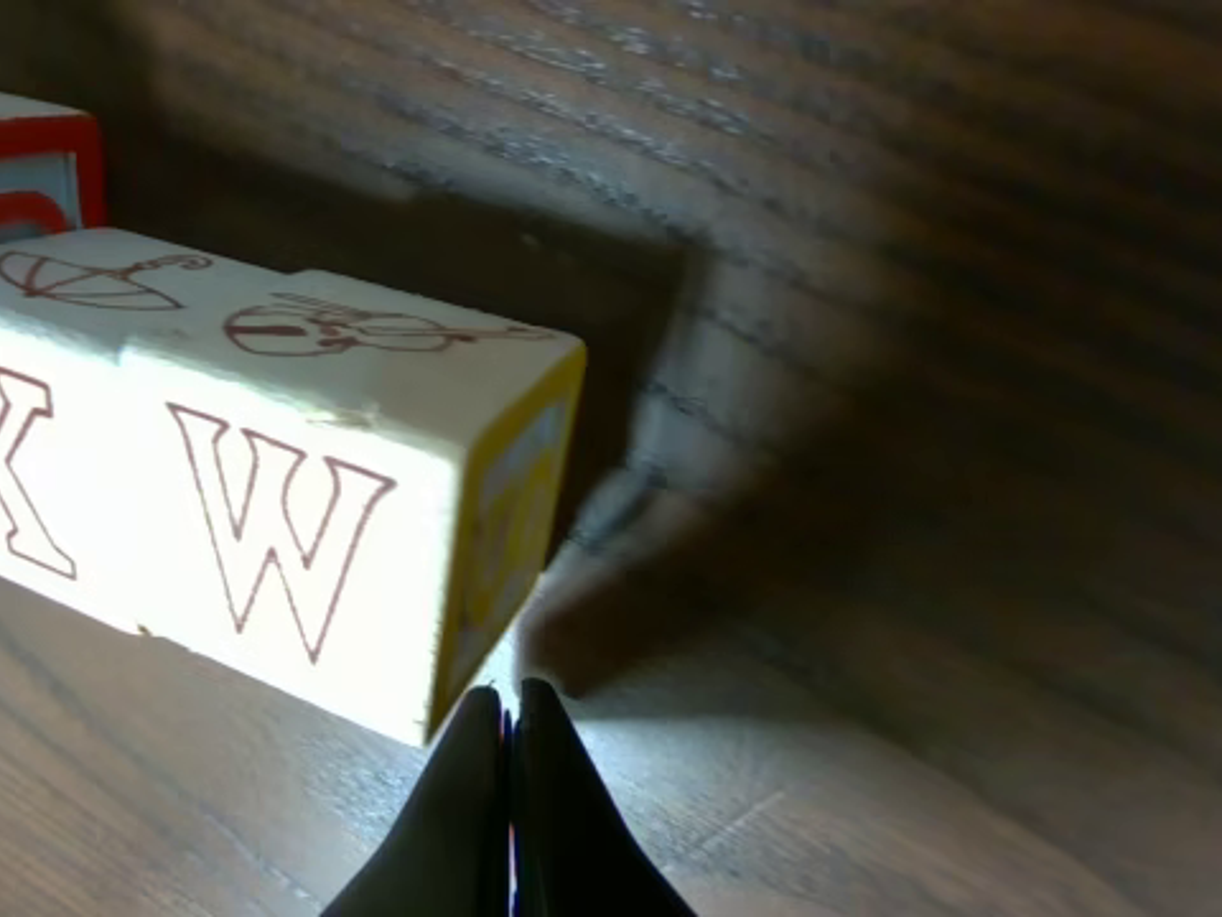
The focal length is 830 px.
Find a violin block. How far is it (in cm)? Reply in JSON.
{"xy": [230, 447], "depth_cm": 6.4}
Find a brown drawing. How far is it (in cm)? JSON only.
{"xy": [304, 327], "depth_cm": 7.2}
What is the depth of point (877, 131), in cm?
6.6
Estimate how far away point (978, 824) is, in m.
0.085
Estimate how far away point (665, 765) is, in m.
0.098
